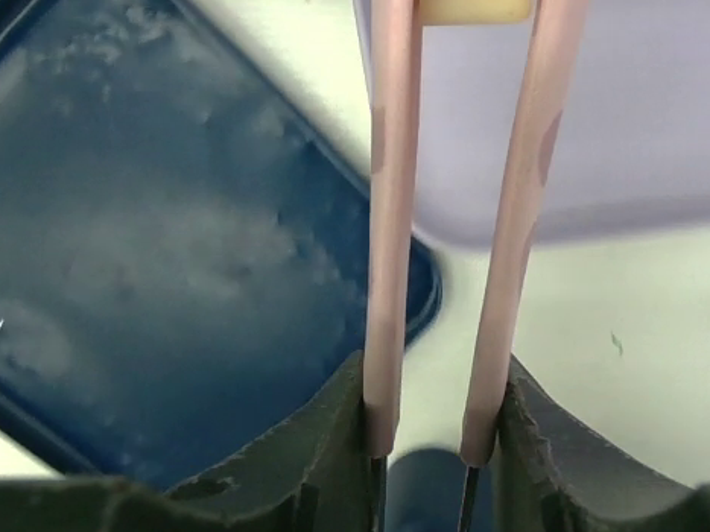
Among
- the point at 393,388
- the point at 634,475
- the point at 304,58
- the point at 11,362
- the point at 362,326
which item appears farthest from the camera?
the point at 11,362

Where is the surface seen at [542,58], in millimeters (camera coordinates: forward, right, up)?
(90, 26, 29)

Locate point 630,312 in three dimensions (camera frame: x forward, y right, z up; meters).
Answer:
(0.256, 0.113, -0.019)

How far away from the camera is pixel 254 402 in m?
0.286

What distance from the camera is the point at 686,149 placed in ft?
0.762

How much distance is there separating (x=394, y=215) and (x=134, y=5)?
183 mm

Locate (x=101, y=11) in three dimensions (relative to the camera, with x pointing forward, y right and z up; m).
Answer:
(0.243, -0.087, 0.088)

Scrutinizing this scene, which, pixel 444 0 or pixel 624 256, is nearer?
pixel 444 0

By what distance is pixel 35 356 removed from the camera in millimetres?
291

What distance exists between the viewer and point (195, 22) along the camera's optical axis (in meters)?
0.238

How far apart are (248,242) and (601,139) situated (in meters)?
0.140

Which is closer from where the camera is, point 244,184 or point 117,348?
point 244,184

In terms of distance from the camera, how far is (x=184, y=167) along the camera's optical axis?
0.843ft

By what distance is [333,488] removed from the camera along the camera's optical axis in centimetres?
7.9

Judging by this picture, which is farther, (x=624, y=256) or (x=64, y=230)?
(x=64, y=230)

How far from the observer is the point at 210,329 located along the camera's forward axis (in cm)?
27.7

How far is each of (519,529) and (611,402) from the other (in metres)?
0.213

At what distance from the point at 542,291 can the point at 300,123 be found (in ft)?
0.373

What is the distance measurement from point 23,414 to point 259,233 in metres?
0.137

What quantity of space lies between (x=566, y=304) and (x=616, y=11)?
0.111m

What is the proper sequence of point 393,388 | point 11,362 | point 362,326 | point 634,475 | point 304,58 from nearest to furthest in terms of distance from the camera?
point 634,475
point 393,388
point 304,58
point 362,326
point 11,362

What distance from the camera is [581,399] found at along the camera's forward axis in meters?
0.271

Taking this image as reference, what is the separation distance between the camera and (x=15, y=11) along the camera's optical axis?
0.807ft
